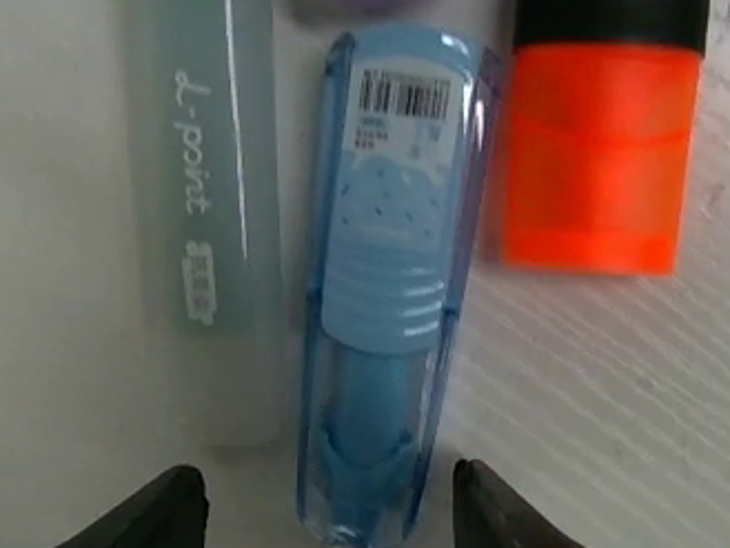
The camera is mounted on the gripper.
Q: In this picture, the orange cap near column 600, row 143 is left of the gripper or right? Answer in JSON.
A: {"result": "right"}
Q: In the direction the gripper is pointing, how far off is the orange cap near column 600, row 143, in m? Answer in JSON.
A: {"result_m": 0.024}
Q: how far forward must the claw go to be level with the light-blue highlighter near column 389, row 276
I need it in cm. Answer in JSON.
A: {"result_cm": 1.5}
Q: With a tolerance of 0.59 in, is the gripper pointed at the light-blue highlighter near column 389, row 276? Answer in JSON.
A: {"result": false}
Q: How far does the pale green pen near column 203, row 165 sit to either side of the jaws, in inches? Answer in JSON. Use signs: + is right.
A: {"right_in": -0.7}
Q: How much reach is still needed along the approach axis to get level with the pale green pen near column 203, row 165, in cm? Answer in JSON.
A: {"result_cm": 3.1}
